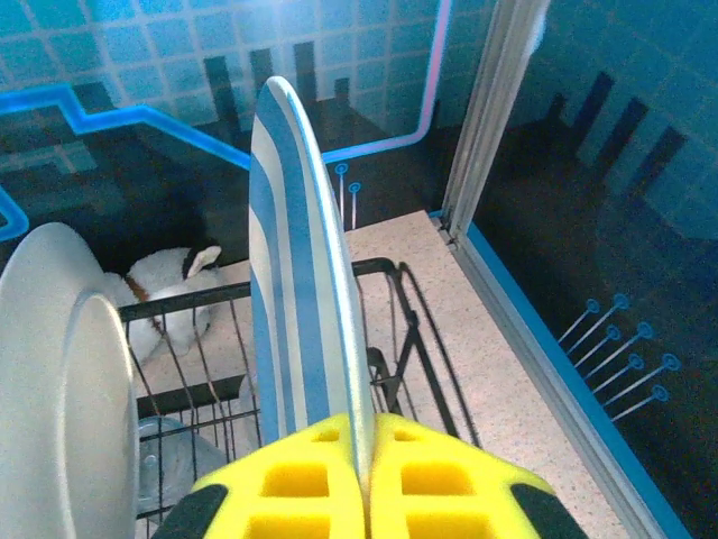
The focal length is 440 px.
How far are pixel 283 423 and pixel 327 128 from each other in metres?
0.40

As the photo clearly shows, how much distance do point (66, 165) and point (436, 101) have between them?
1.349ft

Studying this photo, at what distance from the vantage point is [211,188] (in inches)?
20.29

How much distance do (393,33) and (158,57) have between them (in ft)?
0.74

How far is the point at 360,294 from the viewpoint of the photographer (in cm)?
60.5

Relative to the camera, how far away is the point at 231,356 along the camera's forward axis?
549mm

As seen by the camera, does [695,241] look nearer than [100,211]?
Yes

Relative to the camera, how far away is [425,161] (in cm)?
61.3

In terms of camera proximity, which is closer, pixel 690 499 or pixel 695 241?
pixel 695 241

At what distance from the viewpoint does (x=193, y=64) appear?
400mm

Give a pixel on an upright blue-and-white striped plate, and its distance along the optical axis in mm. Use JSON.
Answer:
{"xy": [297, 292], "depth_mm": 153}

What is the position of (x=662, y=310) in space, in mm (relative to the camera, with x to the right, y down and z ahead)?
(289, 35, 416)

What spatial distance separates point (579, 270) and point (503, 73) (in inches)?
9.53

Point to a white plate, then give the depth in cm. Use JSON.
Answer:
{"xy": [62, 382], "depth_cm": 15.9}

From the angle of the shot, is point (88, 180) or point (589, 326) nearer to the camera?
point (88, 180)

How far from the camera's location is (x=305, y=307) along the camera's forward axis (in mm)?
146

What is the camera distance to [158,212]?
0.52m

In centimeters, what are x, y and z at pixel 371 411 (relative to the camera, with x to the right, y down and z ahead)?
(0.2, 2.3, 7.5)

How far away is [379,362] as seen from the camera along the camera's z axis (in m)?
0.50
